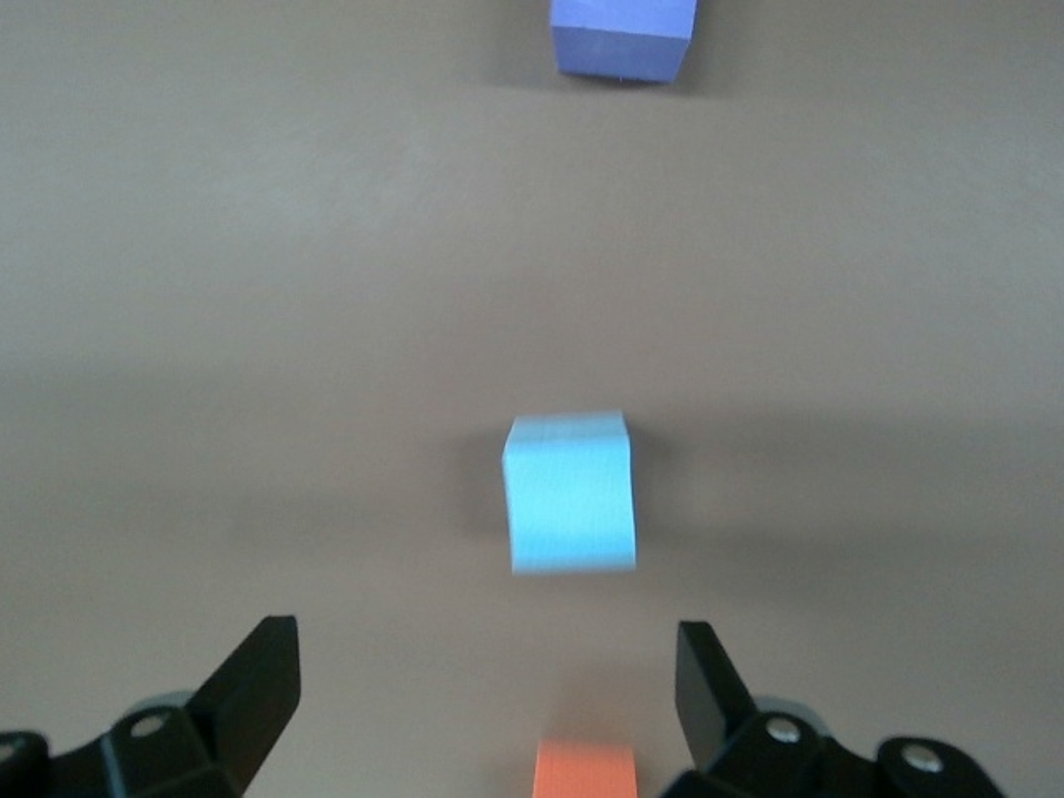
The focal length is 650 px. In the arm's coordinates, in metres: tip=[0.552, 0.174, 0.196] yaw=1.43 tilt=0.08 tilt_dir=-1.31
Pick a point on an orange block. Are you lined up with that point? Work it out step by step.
Orange block: at (586, 772)
Where the gripper would land: (533, 485)
Error right in the picture ≈ 0.025 m
Error up in the picture ≈ -0.191 m
Picture right, in the arm's axes = (cos(yaw), sin(yaw)) = (cos(1.43), sin(1.43)) = (0.140, 0.990)
Picture up, in the arm's axes = (-sin(yaw), cos(yaw)) = (-0.990, 0.140)
Move = error right × picture right + error up × picture up = 0.025 × (0.140, 0.990) + (-0.191) × (-0.990, 0.140) = (0.193, -0.002) m
Goal = tip + move = (0.552, 0.174) + (0.193, -0.002) = (0.745, 0.172) m
Length of the move = √(0.193² + (-0.002)²) = 0.193 m
Lined up (within 0.02 m)? 0.193 ≥ 0.02, so no
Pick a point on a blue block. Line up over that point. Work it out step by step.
Blue block: at (569, 492)
Where the gripper would land: (533, 485)
Error right in the picture ≈ 0.017 m
Error up in the picture ≈ -0.004 m
Picture right, in the arm's axes = (cos(yaw), sin(yaw)) = (cos(1.43), sin(1.43)) = (0.140, 0.990)
Picture up, in the arm's axes = (-sin(yaw), cos(yaw)) = (-0.990, 0.140)
Move = error right × picture right + error up × picture up = 0.017 × (0.140, 0.990) + (-0.004) × (-0.990, 0.140) = (0.006, 0.016) m
Goal = tip + move = (0.552, 0.174) + (0.006, 0.016) = (0.558, 0.190) m
Length of the move = √(0.006² + 0.016²) = 0.017 m
Lined up already (within 0.02 m)? 0.017 < 0.02, so yes
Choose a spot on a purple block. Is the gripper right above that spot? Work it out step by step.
Purple block: at (620, 37)
Where the gripper would land: (533, 485)
Error right in the picture ≈ 0.040 m
Error up in the picture ≈ 0.196 m
Picture right, in the arm's axes = (cos(yaw), sin(yaw)) = (cos(1.43), sin(1.43)) = (0.140, 0.990)
Picture up, in the arm's axes = (-sin(yaw), cos(yaw)) = (-0.990, 0.140)
Move = error right × picture right + error up × picture up = 0.040 × (0.140, 0.990) + 0.196 × (-0.990, 0.140) = (-0.188, 0.067) m
Goal = tip + move = (0.552, 0.174) + (-0.188, 0.067) = (0.364, 0.241) m
Length of the move = √((-0.188)² + 0.067²) = 0.200 m
Lined up (within 0.02 m)? 0.200 ≥ 0.02, so no
